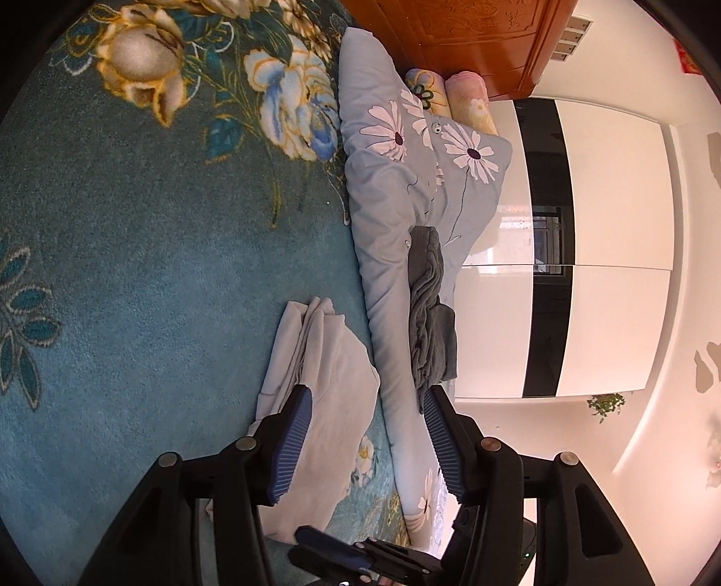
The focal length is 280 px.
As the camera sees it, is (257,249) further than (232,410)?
Yes

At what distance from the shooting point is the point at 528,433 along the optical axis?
2.507 metres

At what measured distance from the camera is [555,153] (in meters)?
1.132

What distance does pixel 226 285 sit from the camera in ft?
0.614

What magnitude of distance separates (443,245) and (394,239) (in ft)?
1.705

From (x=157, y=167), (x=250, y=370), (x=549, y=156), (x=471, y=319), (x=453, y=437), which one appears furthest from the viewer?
(x=471, y=319)

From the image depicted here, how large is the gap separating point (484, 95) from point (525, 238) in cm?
97.8

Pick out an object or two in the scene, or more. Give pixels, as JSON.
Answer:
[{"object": "folded dark grey garment", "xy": [430, 310]}, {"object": "orange wooden headboard", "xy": [473, 35]}]

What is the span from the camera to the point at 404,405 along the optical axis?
491 mm

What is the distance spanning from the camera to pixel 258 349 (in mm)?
220

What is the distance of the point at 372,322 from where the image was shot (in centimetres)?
42.7

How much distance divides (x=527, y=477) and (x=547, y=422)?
3398 millimetres

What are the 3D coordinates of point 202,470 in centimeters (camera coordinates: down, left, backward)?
(5.0, 5.2, -6.8)

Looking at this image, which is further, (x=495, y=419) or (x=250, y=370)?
(x=495, y=419)

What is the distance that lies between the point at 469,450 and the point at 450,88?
1.069 metres

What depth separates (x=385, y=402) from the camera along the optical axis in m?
0.487

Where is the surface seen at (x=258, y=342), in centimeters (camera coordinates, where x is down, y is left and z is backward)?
(2.2, 8.9, -22.0)

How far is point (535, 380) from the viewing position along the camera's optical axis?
1.735 metres
